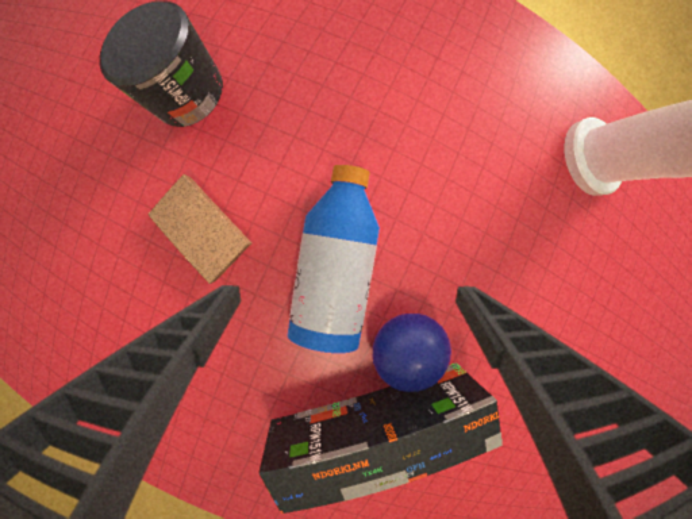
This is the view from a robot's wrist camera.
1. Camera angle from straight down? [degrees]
roughly 6 deg
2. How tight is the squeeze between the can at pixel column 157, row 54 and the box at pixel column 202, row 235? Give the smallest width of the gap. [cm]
roughly 5.0 centimeters
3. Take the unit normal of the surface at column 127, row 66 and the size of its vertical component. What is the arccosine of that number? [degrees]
roughly 0 deg
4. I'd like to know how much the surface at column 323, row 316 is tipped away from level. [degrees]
roughly 8 deg
